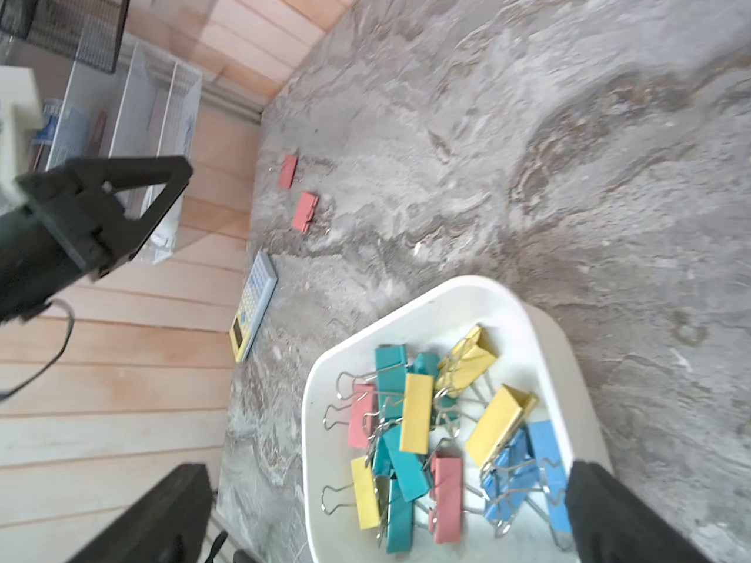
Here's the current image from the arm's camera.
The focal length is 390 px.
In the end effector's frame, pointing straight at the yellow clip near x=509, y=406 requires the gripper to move down.
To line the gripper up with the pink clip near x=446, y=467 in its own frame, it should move 39 millimeters to the right and 167 millimeters down.
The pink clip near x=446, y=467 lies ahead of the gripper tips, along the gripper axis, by 131 millimeters.
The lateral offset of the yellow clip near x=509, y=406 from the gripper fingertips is 73 millimeters to the right.
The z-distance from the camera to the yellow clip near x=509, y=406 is 248 millimeters.
